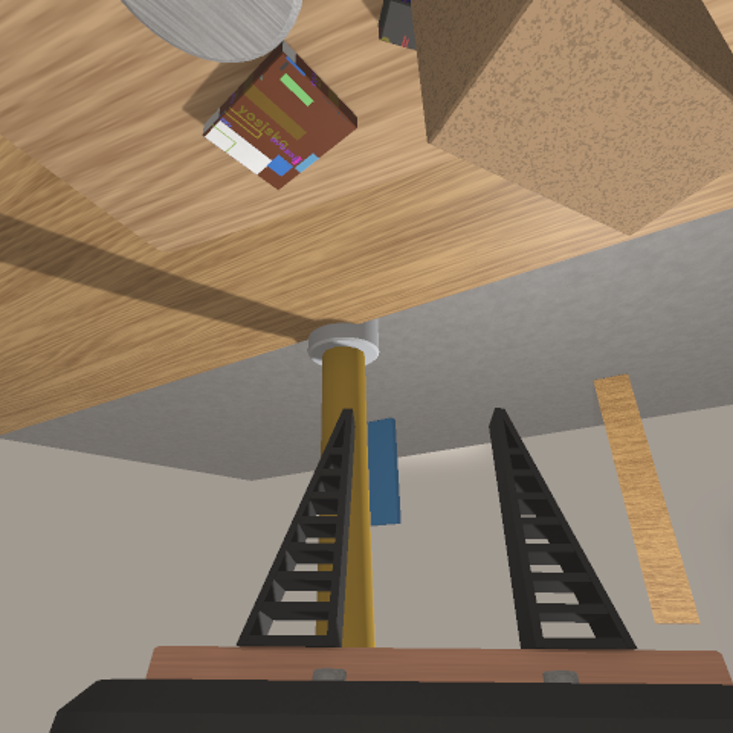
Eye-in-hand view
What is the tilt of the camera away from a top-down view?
~66 degrees

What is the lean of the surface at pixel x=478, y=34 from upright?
~0 degrees

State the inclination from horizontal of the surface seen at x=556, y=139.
~0 degrees

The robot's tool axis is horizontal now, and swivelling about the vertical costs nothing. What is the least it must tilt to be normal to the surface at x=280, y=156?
~90 degrees

